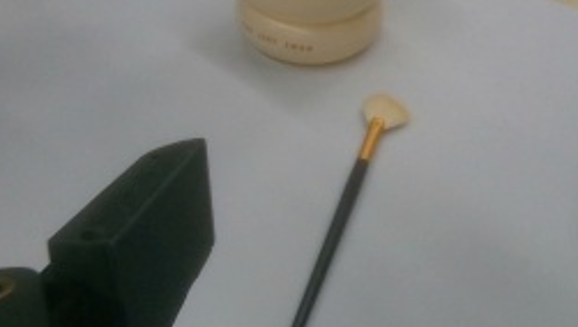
### I'd like the distance from the camera to the brush. If something is missing from the image, reply "n/a".
25.2 centimetres.

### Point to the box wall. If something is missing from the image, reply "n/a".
n/a

